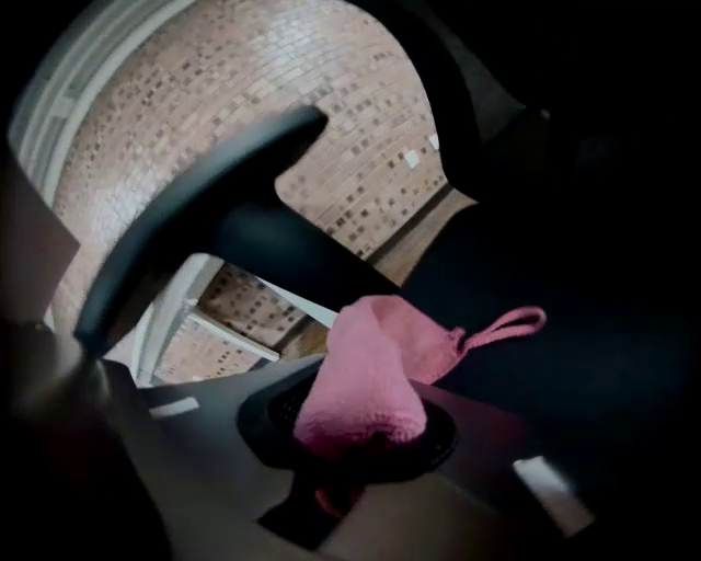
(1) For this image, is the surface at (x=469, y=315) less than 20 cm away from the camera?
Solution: Yes.
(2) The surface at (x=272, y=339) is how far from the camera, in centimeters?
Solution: Approximately 104.5 cm.
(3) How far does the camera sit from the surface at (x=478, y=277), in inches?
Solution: Roughly 4.3 in.
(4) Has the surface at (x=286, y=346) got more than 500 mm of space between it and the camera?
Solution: Yes.
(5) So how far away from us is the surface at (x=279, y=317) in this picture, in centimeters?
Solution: It's roughly 100.0 cm from the lens.
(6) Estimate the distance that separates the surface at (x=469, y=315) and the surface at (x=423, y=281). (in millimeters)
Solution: Somewhere around 51 mm.
